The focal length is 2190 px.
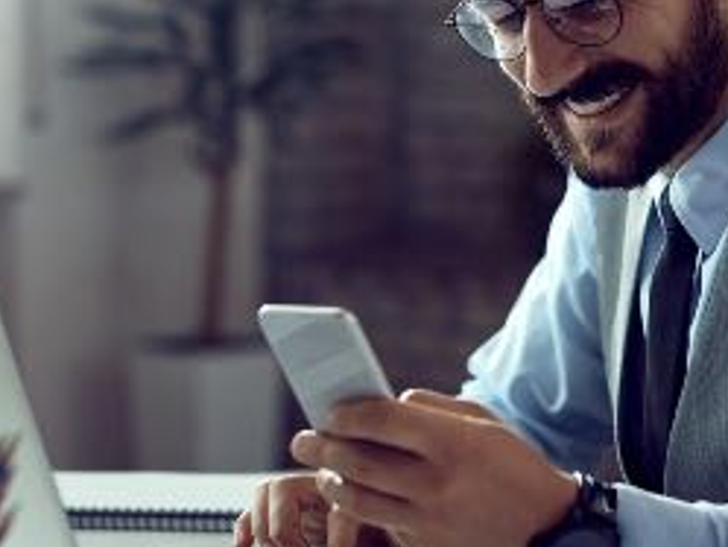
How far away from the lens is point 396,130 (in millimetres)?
5980

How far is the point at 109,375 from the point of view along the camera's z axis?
5273 mm

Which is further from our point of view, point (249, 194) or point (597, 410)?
point (249, 194)

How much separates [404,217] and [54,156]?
4.04 ft

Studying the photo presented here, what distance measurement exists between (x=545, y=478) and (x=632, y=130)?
0.45m

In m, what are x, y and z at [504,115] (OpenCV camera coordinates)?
(0.37, -0.42, 5.78)

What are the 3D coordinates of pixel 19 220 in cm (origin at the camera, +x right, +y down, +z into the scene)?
(-79, -12, 502)

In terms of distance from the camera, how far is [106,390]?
526cm

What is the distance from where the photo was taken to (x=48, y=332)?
5113mm

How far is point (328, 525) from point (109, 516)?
0.25 m

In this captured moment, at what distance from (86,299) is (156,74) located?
57cm

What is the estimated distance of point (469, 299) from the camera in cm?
513

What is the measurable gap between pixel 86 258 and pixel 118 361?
0.90 ft

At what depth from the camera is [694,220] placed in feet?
5.67

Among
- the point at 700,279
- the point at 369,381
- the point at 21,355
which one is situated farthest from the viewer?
the point at 21,355

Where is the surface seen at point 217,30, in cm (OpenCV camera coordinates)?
(-34, -56, 507)

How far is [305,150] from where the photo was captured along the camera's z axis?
570cm

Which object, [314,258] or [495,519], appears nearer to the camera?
[495,519]

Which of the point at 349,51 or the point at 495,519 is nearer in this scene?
the point at 495,519

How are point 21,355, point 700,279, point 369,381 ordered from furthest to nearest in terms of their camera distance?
point 21,355, point 700,279, point 369,381

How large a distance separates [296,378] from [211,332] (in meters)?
3.95

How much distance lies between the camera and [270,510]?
1581 millimetres

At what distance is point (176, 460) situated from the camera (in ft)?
16.4
